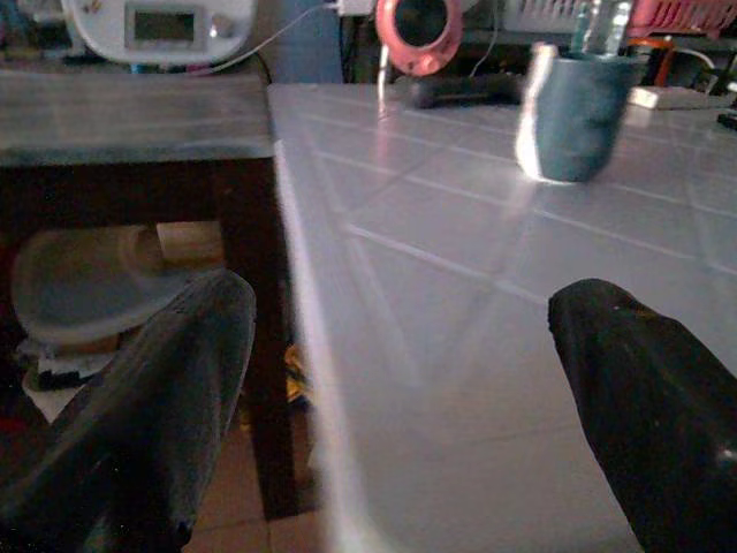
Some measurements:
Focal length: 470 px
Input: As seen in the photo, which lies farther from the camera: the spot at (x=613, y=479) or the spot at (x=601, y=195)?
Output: spot at (x=601, y=195)
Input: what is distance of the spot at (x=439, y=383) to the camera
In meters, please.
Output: 0.191
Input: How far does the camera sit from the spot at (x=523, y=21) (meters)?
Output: 0.801
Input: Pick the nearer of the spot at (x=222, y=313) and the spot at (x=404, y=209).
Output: spot at (x=222, y=313)
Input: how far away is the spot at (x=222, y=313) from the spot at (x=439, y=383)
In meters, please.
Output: 0.127
